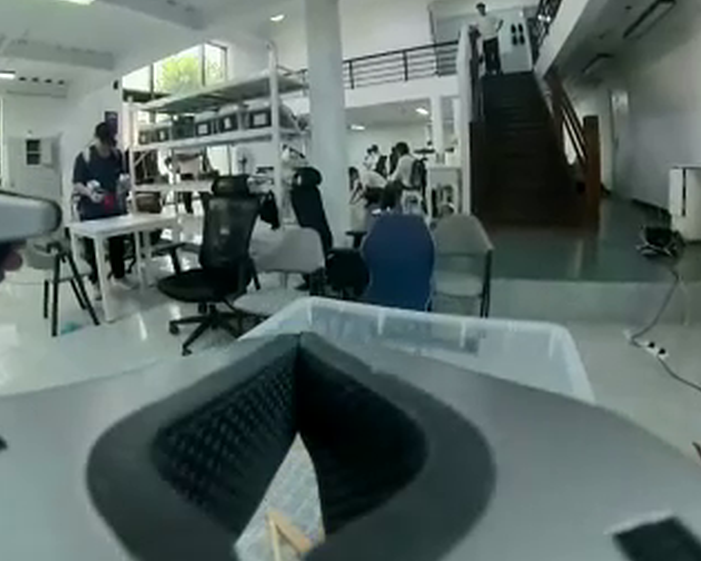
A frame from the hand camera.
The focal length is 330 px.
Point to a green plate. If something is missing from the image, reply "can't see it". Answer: can't see it
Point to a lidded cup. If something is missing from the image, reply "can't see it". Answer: can't see it
